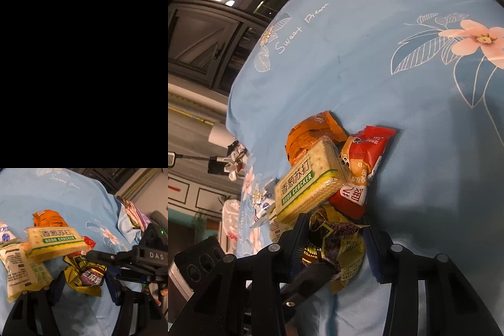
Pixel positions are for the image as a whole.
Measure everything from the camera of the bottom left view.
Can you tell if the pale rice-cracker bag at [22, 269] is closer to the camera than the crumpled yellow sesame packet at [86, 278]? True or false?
true
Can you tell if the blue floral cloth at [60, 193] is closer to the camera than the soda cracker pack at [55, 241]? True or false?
false
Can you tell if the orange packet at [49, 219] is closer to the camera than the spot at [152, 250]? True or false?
false
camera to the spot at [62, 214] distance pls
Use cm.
I'd say 24.5cm.
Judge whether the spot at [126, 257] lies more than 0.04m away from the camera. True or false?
true
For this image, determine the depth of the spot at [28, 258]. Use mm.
It's 88mm away.
